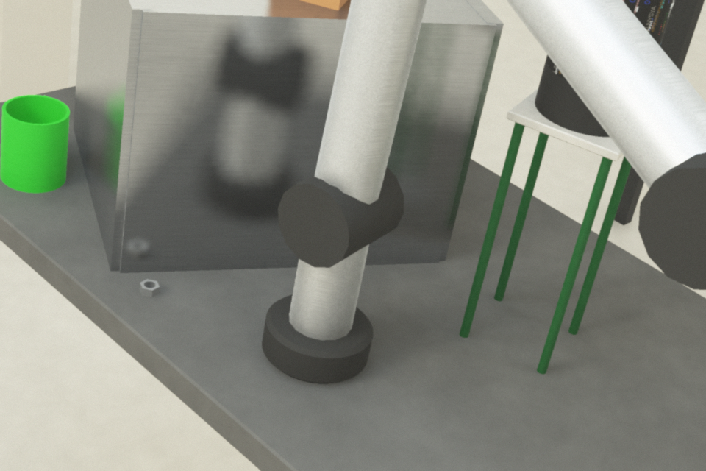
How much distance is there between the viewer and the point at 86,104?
1310 millimetres

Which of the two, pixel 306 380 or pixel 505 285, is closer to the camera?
pixel 306 380

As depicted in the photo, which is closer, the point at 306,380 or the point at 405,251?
the point at 306,380

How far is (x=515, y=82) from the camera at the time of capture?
3770 mm

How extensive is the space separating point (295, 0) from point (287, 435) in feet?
1.266

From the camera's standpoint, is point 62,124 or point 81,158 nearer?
point 62,124

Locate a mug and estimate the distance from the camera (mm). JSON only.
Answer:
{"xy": [34, 144], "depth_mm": 1251}

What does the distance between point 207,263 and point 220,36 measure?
9.26 inches

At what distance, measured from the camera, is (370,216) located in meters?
1.027

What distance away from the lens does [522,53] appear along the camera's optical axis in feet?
13.048

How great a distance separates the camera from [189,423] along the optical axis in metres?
2.235

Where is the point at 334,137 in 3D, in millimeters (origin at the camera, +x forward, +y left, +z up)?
(997, 14, 77)

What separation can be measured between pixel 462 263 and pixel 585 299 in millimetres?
149

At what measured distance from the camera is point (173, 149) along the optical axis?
113.1 centimetres

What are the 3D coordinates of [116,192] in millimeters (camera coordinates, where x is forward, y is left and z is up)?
(1144, 214, 39)

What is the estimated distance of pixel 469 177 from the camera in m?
1.468

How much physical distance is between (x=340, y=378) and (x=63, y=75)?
2.035 m

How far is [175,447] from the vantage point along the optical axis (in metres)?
2.177
